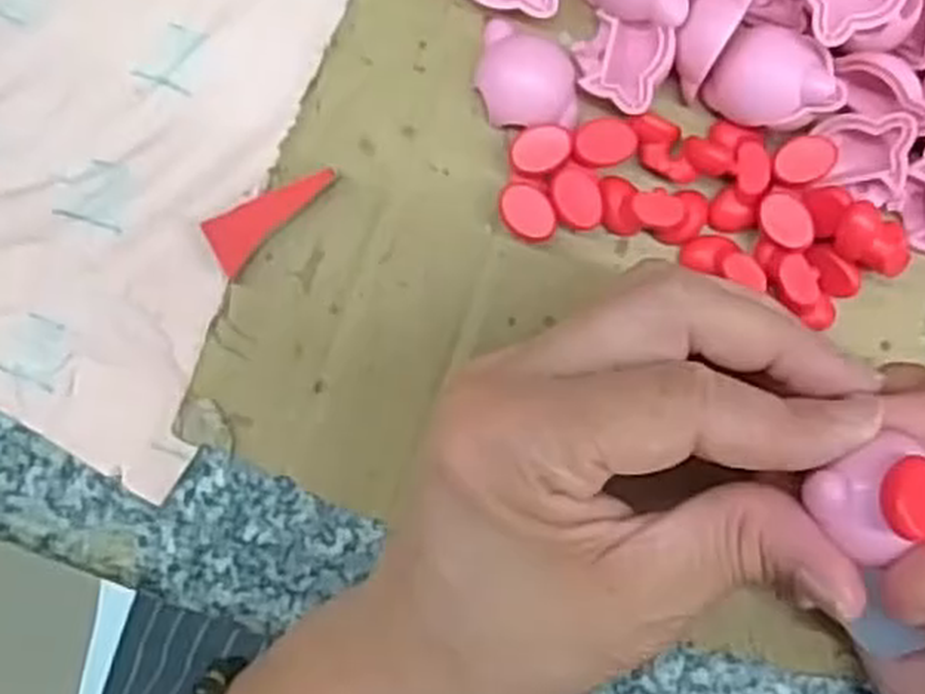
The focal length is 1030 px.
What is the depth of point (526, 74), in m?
0.285
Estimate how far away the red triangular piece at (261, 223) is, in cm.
27.9
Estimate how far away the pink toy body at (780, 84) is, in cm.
28.2
